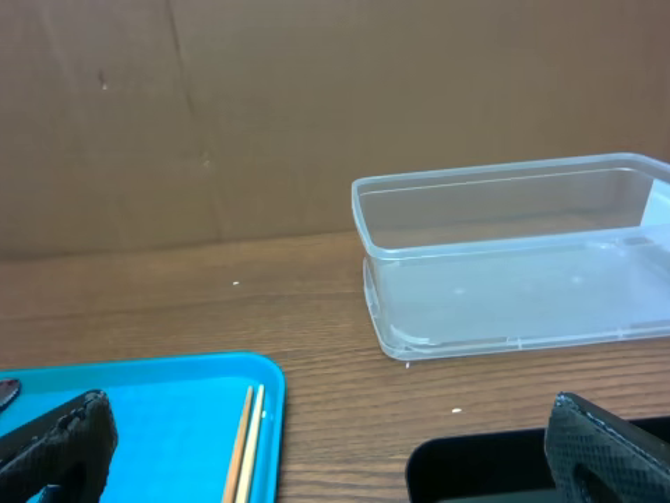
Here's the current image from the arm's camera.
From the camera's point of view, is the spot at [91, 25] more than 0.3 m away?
yes
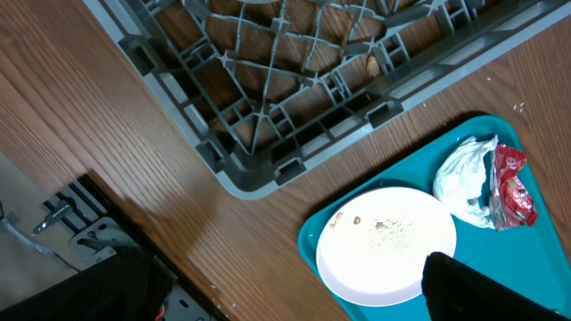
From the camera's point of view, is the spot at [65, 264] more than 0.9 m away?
no
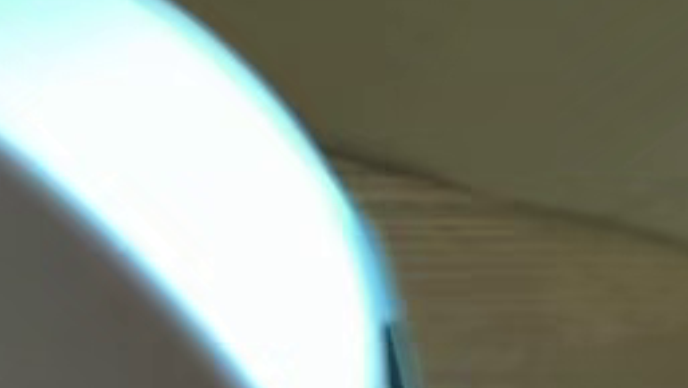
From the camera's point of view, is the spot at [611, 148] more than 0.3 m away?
yes
